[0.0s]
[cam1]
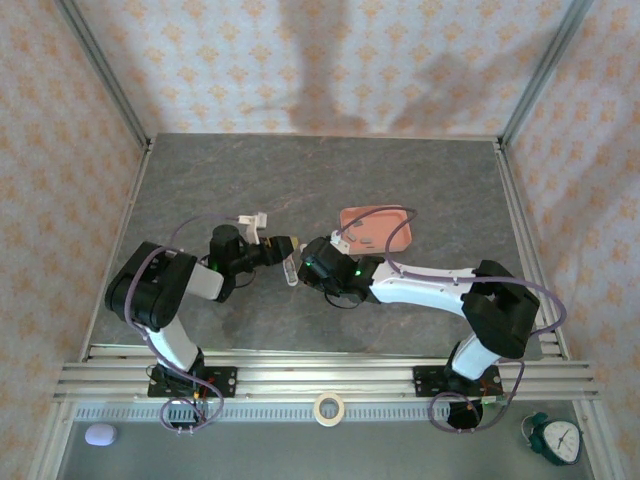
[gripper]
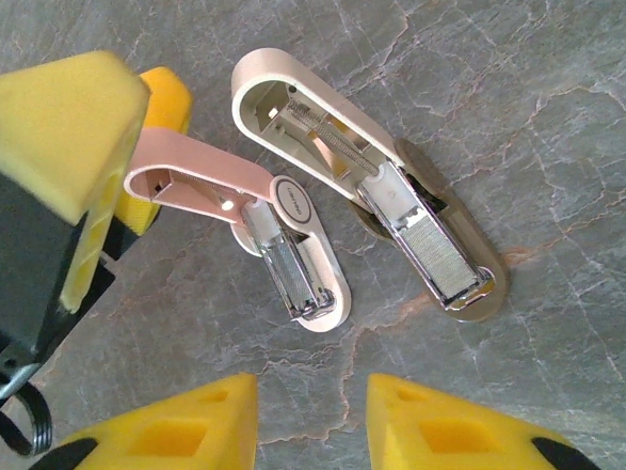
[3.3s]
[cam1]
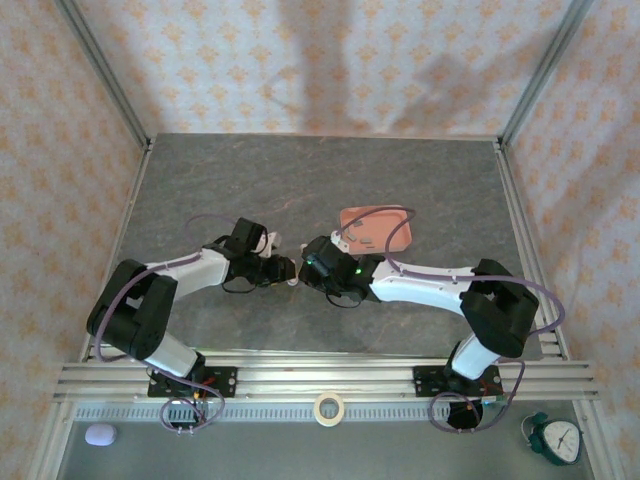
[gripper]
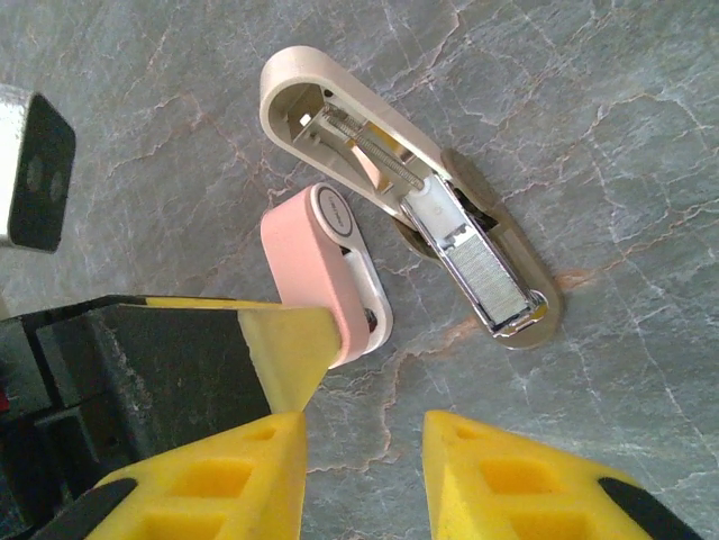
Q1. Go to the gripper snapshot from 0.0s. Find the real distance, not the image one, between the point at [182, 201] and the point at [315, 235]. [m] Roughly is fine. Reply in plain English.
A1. Approximately 0.05 metres.

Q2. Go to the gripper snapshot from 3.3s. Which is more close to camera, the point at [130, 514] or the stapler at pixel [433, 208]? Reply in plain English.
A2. Closer: the point at [130, 514]

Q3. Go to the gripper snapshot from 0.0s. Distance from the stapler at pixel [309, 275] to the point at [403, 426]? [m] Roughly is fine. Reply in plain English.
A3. The distance is about 0.11 metres.

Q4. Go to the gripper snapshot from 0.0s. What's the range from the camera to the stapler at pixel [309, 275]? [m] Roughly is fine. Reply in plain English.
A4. Maybe 0.17 metres.

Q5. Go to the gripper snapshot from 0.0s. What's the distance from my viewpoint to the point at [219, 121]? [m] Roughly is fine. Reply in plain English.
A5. 0.21 metres, roughly.

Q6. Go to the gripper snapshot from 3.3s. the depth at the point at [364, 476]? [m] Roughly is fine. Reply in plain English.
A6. 0.19 metres, roughly.

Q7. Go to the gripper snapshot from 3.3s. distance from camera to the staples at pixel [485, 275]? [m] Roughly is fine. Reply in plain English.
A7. Depth: 0.13 metres.

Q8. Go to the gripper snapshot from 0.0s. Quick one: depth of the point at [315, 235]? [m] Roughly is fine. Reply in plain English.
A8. Looks like 0.18 metres.

